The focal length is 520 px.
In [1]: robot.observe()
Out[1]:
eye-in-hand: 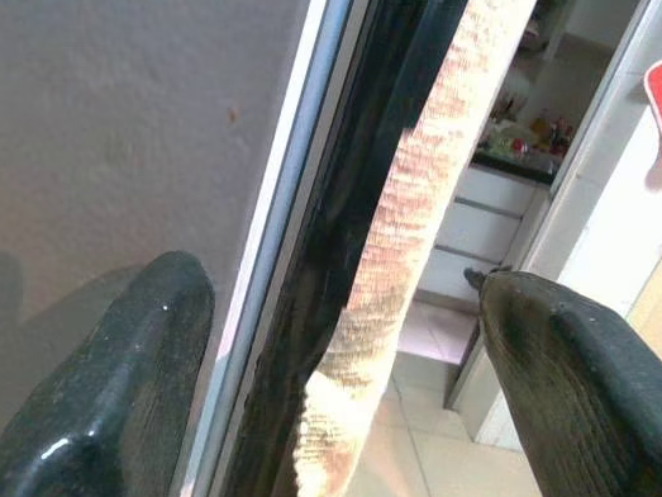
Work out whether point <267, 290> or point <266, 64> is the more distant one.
Point <267, 290>
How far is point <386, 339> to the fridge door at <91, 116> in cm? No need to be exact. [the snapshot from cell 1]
8 centimetres
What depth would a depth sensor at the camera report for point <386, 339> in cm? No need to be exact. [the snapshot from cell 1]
13 centimetres
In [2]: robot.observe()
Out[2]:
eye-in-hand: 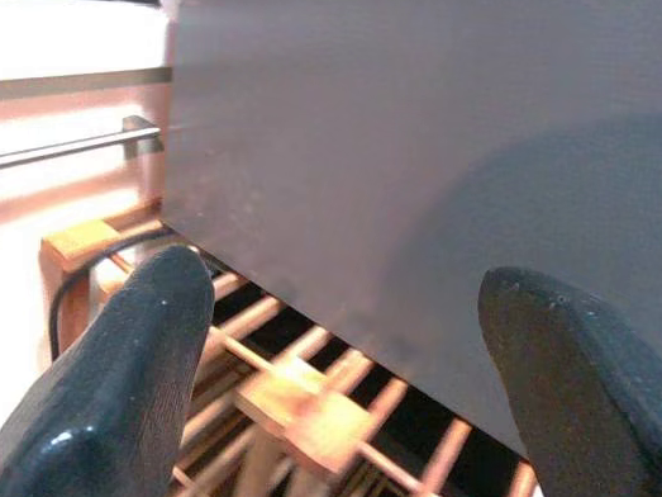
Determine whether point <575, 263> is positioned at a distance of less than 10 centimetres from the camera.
No
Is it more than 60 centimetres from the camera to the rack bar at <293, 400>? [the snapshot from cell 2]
No
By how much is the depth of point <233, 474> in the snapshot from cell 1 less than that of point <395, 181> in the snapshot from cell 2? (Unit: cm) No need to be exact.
17 centimetres
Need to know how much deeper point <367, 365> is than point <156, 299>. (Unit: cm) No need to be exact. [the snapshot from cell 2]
29 centimetres
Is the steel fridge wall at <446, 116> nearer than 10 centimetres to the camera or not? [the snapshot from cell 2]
No
